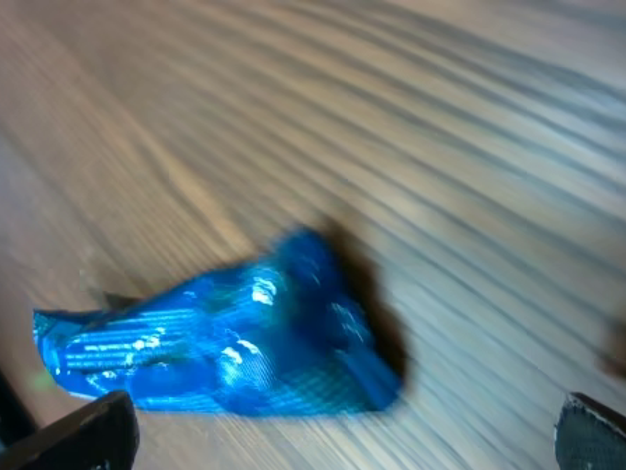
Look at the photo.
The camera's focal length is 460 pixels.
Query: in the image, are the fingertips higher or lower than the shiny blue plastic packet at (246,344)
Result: lower
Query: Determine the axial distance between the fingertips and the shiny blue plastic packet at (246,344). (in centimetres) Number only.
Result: 3.3
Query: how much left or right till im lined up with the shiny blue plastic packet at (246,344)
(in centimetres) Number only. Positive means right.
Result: -2.8
